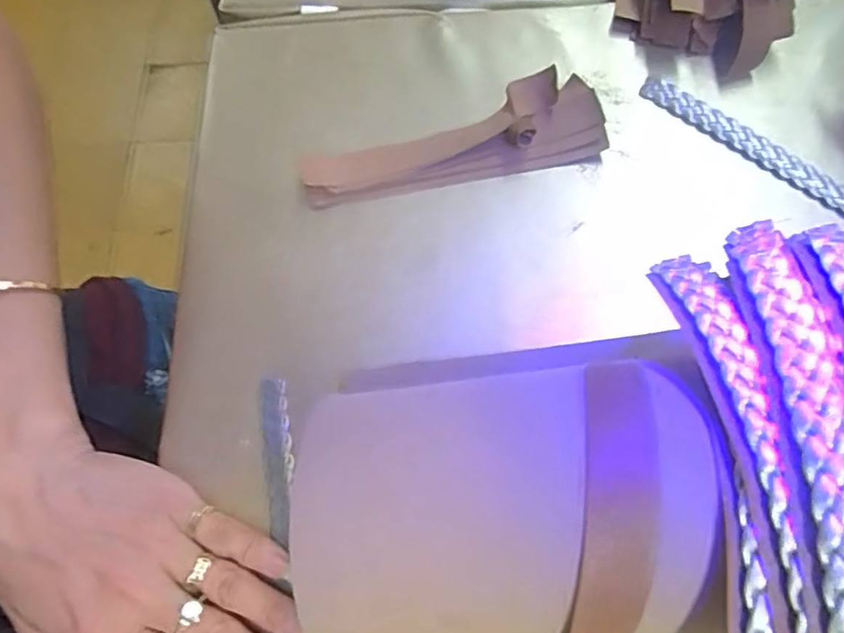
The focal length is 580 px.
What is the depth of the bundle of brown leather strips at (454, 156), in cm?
31.2
